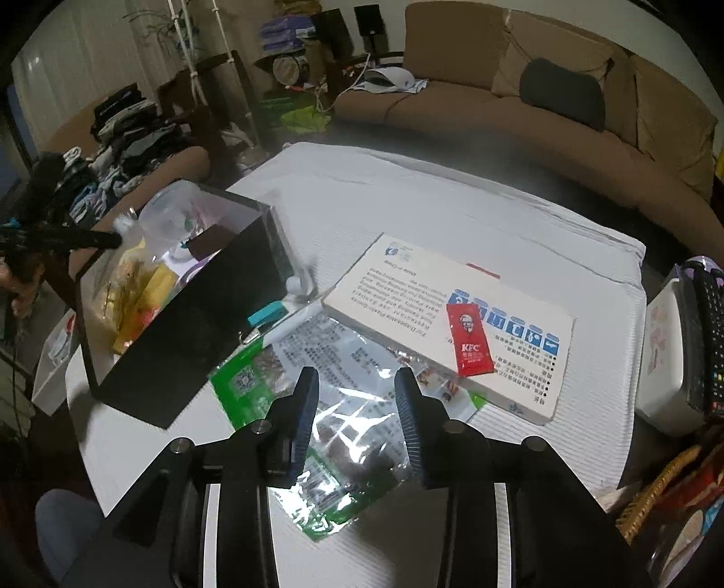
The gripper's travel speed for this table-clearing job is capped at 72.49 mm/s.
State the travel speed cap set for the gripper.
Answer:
The travel speed cap is 72.49 mm/s.
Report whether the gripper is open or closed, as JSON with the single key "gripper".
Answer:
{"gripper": "open"}
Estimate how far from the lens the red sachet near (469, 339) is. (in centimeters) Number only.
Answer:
23.9
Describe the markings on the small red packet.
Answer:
It has a white KFC logo with a face printed above the letters.
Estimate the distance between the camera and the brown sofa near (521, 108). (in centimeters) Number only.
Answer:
71.6
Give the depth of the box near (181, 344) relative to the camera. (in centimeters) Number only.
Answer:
24.2
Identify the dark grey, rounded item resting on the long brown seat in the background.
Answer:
It is a cushion.
